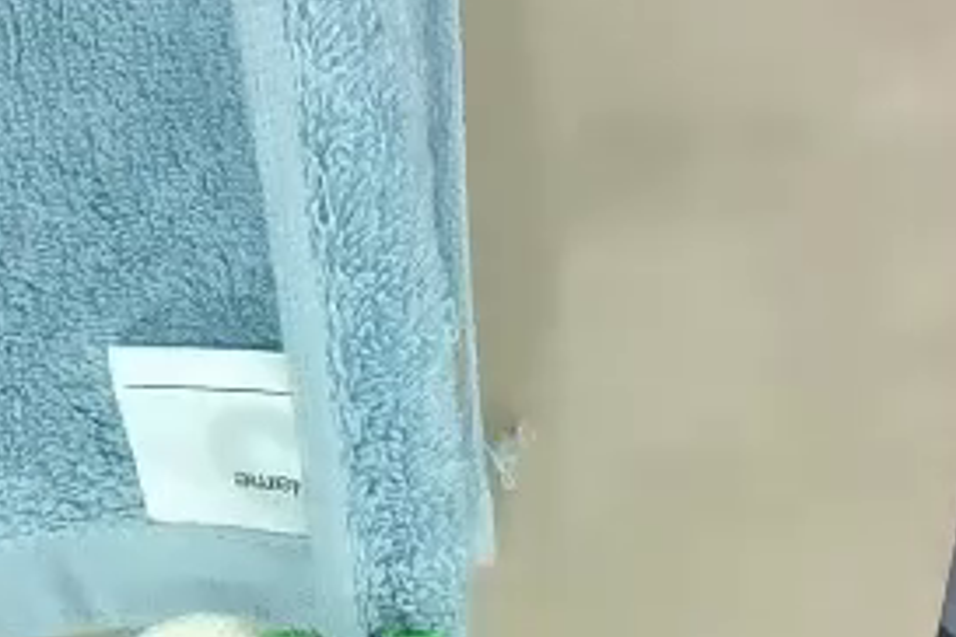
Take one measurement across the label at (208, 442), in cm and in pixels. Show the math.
Real size ≈ 2.9 cm
Opposite edges: (208, 348), (208, 526)
Apparent size = 526 - 348 = 178 px
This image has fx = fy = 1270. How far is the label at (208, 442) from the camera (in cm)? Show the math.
Depth = focal length × real size / apparent size = 1270 × 2.9 / 178 = 20.7 cm
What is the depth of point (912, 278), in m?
0.208
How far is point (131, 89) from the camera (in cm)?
18.0
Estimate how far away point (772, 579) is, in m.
0.224
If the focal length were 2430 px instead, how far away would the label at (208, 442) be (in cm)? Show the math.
Depth = focal length × real size / apparent size = 2430 × 2.9 / 178 = 39.6 cm
